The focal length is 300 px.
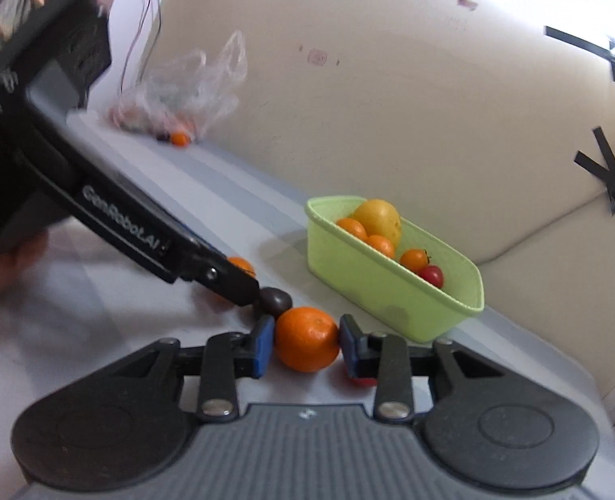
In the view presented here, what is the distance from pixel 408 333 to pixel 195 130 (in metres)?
0.483

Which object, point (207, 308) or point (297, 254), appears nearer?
point (207, 308)

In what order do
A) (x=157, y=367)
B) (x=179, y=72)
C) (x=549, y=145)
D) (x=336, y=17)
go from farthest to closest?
(x=179, y=72), (x=336, y=17), (x=549, y=145), (x=157, y=367)

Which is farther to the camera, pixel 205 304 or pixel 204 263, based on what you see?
pixel 205 304

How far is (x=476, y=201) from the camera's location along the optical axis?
0.355 meters

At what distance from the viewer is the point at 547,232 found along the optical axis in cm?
30.8

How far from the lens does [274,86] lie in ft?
1.516

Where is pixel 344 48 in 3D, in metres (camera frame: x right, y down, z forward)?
(0.057, -0.312, 0.384)

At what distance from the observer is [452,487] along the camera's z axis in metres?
0.031

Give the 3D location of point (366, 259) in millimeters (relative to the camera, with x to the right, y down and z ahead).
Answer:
(42, 6, 212)

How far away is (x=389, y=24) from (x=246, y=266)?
1.342 ft

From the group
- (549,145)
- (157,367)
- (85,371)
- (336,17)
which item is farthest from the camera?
(336,17)

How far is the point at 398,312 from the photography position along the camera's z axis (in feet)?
0.707

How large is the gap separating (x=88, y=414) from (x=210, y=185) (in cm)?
34.6

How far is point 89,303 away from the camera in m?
0.144

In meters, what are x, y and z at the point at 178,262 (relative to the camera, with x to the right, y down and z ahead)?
(-0.052, 0.005, 0.112)

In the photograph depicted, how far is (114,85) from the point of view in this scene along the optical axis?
0.608 meters

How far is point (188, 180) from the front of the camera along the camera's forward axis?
1.139 ft

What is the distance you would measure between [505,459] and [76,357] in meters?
0.174

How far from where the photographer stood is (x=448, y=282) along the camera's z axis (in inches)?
12.65

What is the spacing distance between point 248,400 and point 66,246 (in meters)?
0.175

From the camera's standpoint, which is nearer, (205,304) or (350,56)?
(205,304)

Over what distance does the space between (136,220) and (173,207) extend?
0.619 ft
